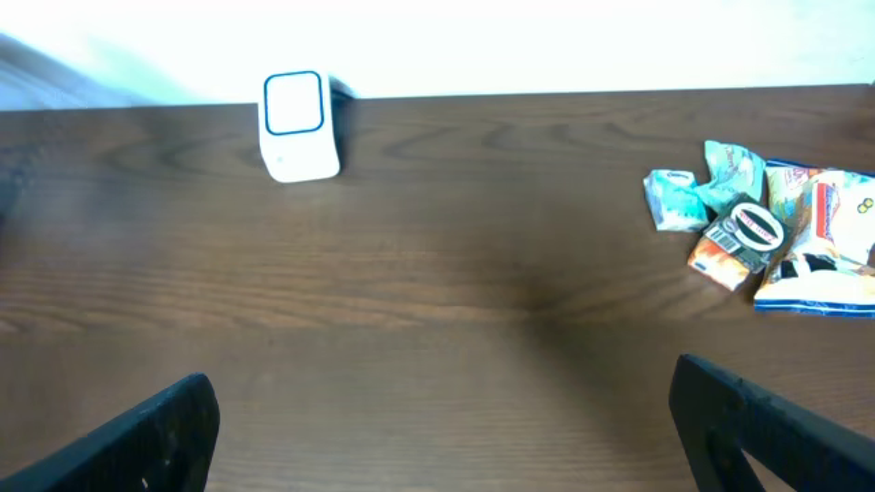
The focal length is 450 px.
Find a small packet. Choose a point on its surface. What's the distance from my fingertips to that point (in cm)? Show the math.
Where the fingertips would meet: at (432, 407), depth ≈ 9.5 cm
Small packet: at (678, 213), depth ≈ 50.1 cm
Forward = object depth - fingertip depth = 50.1 - 9.5 = 40.6 cm
Right of the fingertips ≈ 27.9 cm
Down from the fingertips ≈ -6.9 cm
Straight-line distance = √(forward² + right² + down²) = √(40.6² + 27.9² + (-6.9)²) = 49.7 cm
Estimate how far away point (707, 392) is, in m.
0.083
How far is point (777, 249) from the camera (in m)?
0.453
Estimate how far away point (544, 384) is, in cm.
43.8
